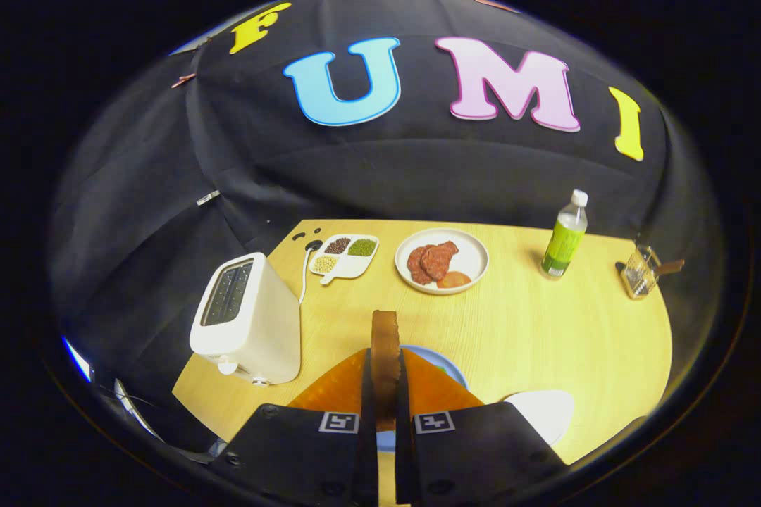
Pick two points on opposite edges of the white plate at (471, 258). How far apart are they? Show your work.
Physical span ≈ 20.5 cm
Edge pixels: (394, 261), (488, 261)
Span in the image = 488 − 394 = 94 px
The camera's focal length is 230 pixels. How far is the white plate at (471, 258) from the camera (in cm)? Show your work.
Depth = focal length × physical span / span in the image = 230 × 20.5 / 94 = 50.2 cm
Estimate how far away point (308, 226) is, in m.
0.744
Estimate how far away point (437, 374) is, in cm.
10.9
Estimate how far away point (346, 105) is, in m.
0.455
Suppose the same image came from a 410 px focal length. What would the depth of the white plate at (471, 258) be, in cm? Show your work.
Depth = focal length × physical span / span in the image = 410 × 20.5 / 94 = 89.4 cm
